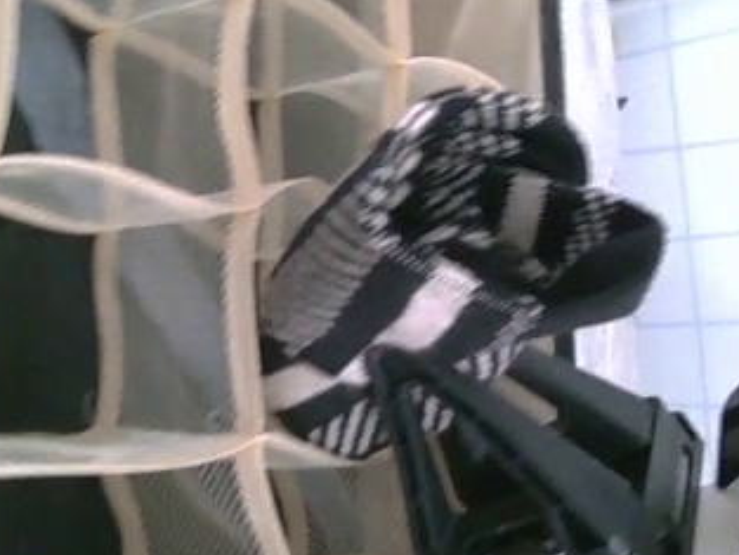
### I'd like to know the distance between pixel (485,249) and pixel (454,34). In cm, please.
About 19.8 centimetres apart.

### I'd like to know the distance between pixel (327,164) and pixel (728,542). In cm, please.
About 18.4 centimetres apart.

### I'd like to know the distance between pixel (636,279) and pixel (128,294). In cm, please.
About 16.8 centimetres apart.

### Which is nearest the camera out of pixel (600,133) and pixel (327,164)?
That's pixel (327,164).

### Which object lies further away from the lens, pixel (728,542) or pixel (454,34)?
Farther: pixel (454,34)

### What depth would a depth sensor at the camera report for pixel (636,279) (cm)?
I'd estimate 21.8 centimetres.

